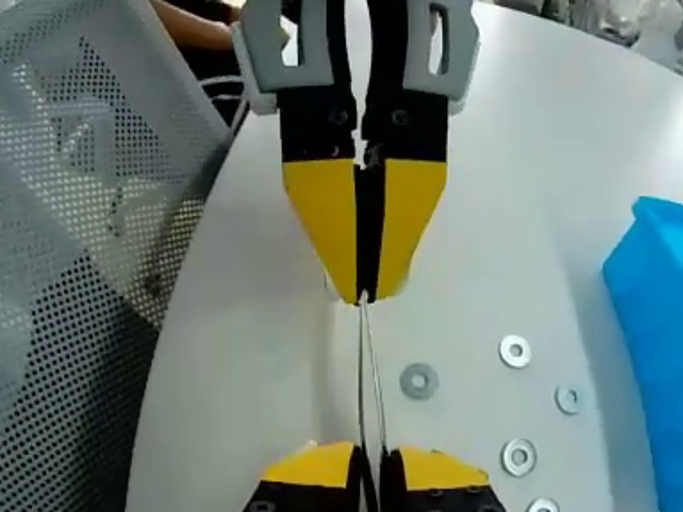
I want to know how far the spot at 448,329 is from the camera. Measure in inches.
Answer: Close to 6.4 inches.
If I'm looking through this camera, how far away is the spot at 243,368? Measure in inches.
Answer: It's 5.9 inches away.
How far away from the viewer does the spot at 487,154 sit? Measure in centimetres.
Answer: That's 24.2 centimetres.
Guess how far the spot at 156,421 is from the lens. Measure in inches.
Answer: I'd estimate 5.2 inches.
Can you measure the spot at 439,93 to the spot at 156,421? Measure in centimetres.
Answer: Looks like 16.2 centimetres.
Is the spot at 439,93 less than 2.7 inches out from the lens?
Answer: no
